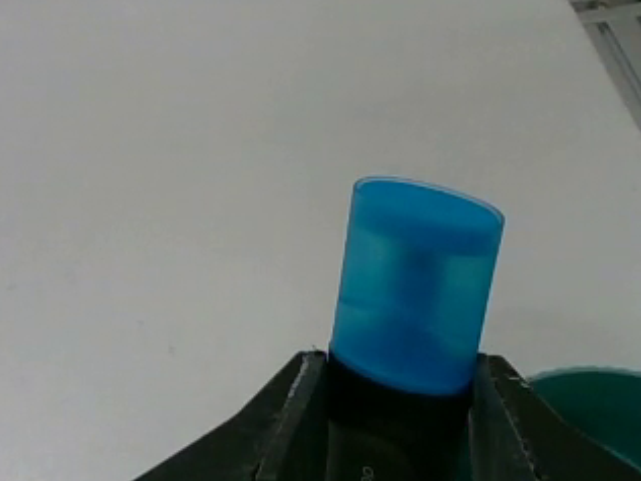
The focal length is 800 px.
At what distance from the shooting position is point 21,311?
346 millimetres

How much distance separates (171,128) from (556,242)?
19.5 cm

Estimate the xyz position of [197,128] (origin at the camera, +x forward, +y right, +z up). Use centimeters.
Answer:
(39.7, -5.9, 5.4)

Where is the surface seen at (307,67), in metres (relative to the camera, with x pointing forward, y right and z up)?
(0.421, -0.006, 0.090)

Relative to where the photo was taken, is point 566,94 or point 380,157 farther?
point 566,94

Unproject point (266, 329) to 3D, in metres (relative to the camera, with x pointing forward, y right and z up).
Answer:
(0.351, -0.023, -0.039)

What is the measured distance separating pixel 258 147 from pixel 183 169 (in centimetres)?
3.8

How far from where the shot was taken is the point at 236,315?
353 mm

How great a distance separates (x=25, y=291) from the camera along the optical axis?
13.78 inches

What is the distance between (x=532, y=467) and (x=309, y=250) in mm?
286

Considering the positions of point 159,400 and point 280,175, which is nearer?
point 159,400

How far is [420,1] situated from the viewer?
0.451 m

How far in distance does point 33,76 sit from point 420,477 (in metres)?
0.336

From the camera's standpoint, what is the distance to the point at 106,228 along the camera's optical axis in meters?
0.367

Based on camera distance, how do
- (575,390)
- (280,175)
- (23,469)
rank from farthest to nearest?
(280,175) → (23,469) → (575,390)

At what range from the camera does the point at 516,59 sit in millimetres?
438

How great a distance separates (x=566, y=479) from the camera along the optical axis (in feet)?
0.273

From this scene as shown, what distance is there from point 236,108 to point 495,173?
0.440ft

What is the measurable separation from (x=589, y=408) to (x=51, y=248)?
0.773 ft

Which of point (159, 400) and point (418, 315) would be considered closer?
point (418, 315)

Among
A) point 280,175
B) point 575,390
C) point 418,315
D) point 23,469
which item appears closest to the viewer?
point 418,315

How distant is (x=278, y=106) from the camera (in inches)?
16.05

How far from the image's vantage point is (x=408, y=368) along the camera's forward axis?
128 mm
